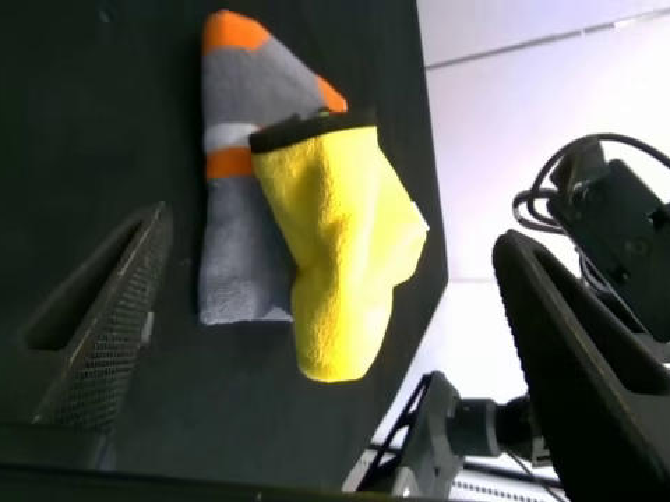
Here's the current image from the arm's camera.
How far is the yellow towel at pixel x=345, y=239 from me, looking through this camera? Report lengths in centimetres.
Maybe 24.9 cm.
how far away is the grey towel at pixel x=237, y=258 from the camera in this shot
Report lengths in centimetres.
I'd estimate 27.2 cm.
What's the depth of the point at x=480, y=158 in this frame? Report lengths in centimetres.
It's roughly 81.2 cm from the lens.
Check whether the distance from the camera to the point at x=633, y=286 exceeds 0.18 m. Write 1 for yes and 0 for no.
1
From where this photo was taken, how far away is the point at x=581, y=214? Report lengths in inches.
11.9 in from the camera.
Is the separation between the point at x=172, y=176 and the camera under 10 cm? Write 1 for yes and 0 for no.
0
